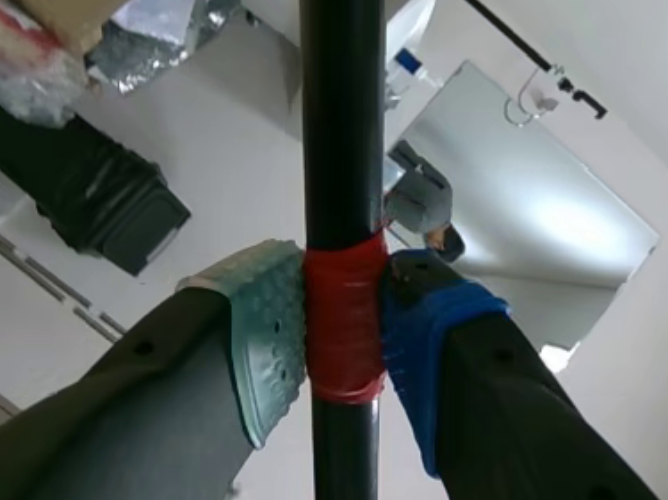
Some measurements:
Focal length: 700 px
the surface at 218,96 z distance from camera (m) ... 2.26
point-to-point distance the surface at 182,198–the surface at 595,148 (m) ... 1.38
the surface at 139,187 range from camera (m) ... 1.96
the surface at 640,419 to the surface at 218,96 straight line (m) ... 1.78
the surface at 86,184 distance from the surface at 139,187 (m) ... 0.14
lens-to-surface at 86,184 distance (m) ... 1.96
